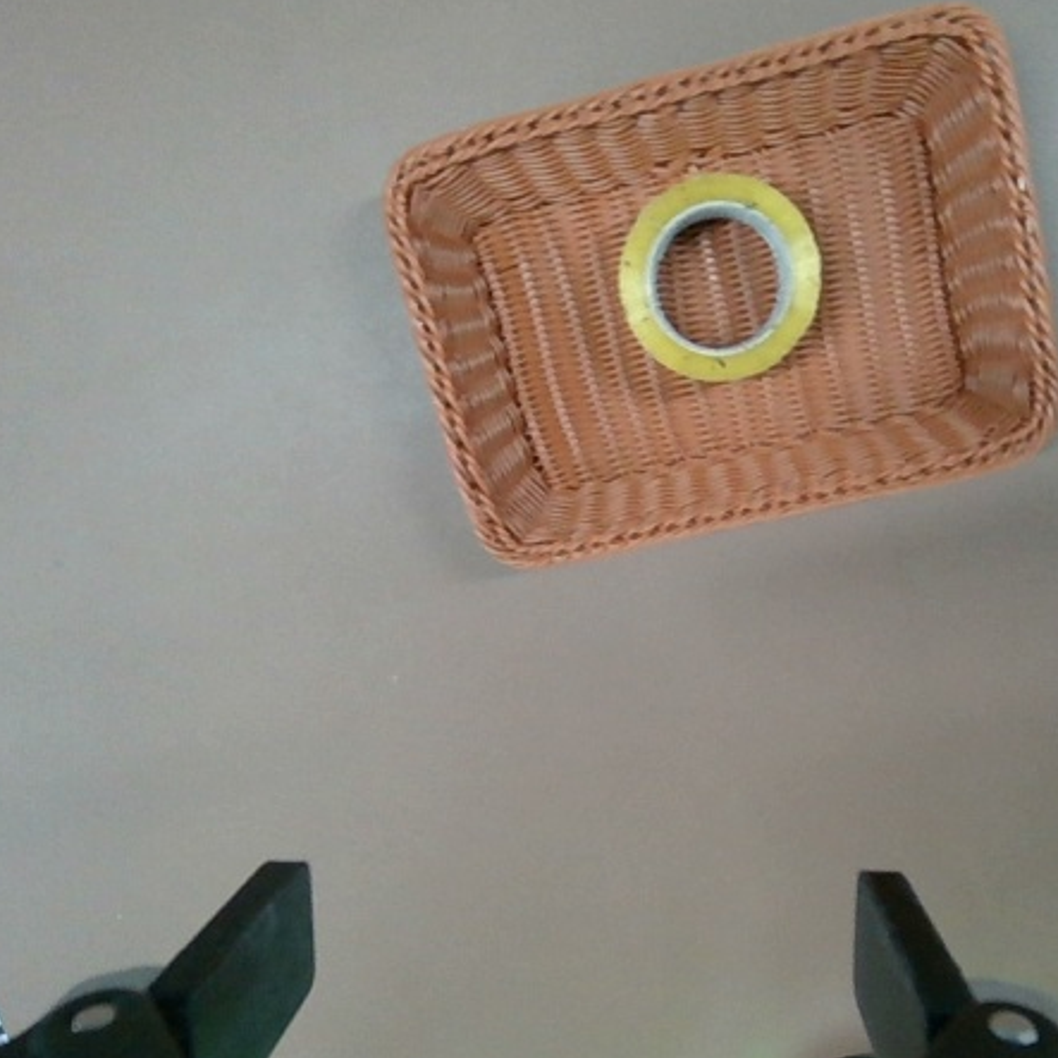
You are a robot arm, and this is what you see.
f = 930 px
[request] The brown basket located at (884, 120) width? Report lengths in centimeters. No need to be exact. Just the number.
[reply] 34
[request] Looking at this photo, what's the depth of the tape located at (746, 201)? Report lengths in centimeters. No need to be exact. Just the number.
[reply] 50
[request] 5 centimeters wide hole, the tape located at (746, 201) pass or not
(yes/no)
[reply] No
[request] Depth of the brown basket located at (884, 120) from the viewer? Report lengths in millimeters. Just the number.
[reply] 540
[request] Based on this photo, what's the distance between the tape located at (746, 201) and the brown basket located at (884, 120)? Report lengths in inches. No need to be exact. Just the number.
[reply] 4
